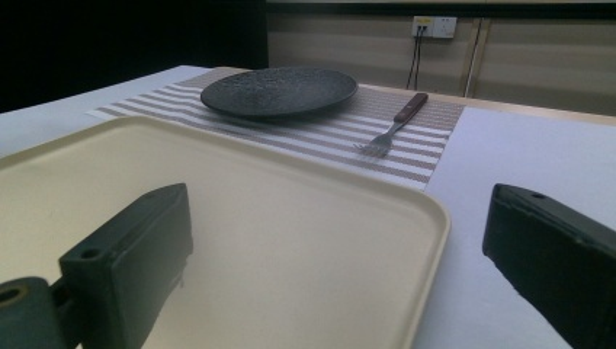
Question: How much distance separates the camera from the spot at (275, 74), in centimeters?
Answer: 49.7 centimeters

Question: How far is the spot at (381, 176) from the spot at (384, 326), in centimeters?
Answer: 13.9 centimeters

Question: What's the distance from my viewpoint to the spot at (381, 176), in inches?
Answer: 10.4 inches

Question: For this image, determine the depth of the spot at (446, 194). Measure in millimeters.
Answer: 241 millimeters

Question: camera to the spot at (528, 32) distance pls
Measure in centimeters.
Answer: 122.1 centimeters

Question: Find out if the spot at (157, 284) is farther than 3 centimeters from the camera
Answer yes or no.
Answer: Yes

